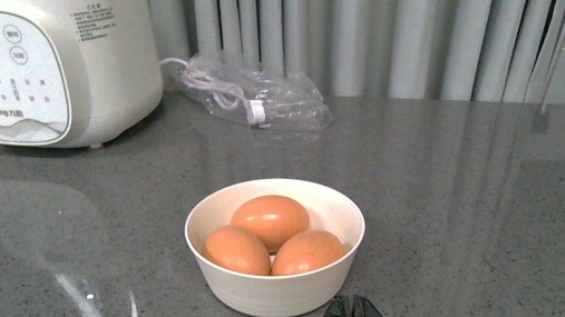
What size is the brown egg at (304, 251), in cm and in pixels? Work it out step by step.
Real size ≈ 4.5 cm
Opposite edges: (273, 262), (338, 240)
Size in the image = √((338 − 273)² + (262 − 240)²) = 69 px
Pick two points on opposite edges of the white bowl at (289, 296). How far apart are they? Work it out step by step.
Real size ≈ 10.9 cm
Opposite edges: (191, 248), (357, 248)
Size in the image = 357 − 191 = 166 px
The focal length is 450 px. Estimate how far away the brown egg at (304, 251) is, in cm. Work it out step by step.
Distance from the camera = focal length × real size ÷ size in the image = 450 × 4.5 ÷ 69 = 29.3 cm
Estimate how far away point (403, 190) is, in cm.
44.2
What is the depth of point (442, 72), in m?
0.71
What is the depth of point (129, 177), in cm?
45.8
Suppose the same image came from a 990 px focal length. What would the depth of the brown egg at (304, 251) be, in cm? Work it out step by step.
Distance from the camera = focal length × real size ÷ size in the image = 990 × 4.5 ÷ 69 = 64.6 cm
